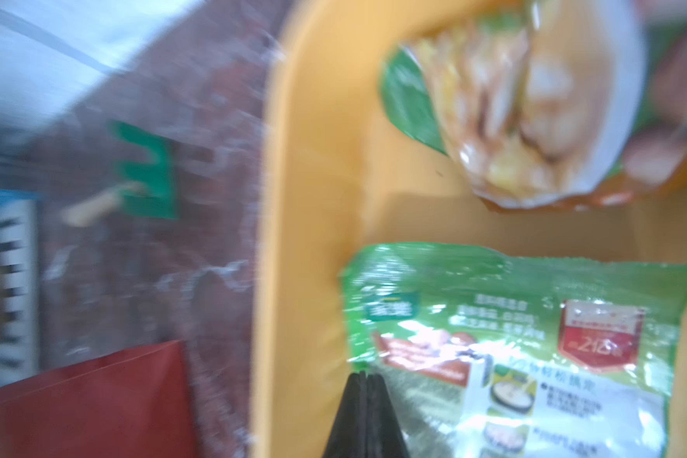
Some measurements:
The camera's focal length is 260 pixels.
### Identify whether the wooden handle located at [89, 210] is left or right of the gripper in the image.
For the wooden handle located at [89, 210], it's left.

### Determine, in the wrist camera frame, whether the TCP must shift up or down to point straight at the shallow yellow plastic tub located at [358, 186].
The gripper should go up.

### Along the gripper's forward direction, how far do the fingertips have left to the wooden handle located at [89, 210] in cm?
Around 18.2 cm forward.

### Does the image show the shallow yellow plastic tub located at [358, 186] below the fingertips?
No.

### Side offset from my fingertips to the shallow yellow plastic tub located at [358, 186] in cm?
Roughly 0.4 cm left.

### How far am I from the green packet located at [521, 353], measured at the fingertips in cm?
Approximately 6.3 cm.

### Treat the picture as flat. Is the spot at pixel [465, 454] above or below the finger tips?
In the picture, the spot at pixel [465, 454] is below the finger tips.

